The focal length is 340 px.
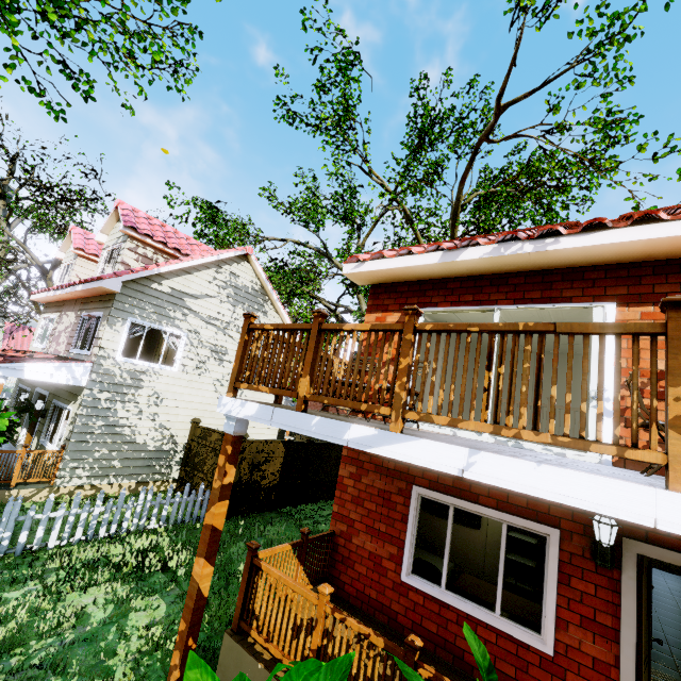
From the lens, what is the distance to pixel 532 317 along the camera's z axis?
7629mm

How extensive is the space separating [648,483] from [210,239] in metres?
24.6

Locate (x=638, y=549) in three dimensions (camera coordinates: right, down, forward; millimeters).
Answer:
(3381, 2369, 3857)

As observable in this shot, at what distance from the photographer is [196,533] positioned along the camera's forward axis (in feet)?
28.9

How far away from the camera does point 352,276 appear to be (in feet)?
22.5

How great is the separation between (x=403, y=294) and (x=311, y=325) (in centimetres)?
334

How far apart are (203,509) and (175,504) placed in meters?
0.95

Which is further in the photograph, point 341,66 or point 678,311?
point 341,66

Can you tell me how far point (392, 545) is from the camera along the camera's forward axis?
5.50 meters

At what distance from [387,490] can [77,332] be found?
11865 millimetres

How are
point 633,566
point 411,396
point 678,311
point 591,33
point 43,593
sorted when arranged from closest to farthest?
point 678,311
point 411,396
point 633,566
point 43,593
point 591,33

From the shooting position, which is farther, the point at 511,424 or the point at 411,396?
the point at 411,396

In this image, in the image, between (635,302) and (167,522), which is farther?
(167,522)

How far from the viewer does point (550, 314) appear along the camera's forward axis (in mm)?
7250

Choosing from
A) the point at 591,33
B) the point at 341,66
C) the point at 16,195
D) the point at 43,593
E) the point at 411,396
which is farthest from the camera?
the point at 16,195

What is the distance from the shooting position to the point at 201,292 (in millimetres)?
12742

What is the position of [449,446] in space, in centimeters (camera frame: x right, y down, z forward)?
(80, 77, 249)

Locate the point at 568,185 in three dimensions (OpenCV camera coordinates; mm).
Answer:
(9657, -6550, 14406)

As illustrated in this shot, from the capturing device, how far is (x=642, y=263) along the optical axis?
14.9 feet

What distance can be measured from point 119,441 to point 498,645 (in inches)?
432

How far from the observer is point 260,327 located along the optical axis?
13.8 feet

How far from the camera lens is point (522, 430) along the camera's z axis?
230 cm

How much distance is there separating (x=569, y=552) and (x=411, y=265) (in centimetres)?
458
